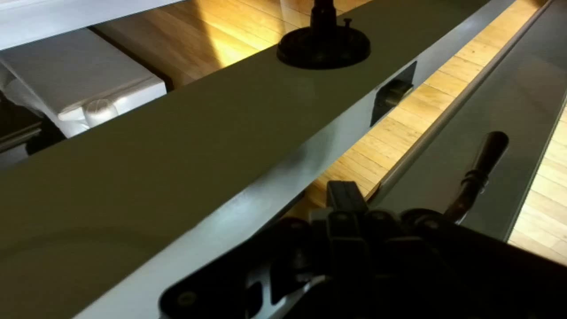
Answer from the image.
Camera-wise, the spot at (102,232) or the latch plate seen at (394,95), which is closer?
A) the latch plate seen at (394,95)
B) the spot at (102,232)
B

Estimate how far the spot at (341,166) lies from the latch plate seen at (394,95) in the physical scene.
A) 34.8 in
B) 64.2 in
B

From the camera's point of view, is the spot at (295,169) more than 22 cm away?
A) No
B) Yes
A

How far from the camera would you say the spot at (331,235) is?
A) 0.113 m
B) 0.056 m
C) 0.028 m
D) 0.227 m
A

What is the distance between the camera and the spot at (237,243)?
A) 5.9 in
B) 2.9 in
A

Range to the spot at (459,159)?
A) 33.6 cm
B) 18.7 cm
A

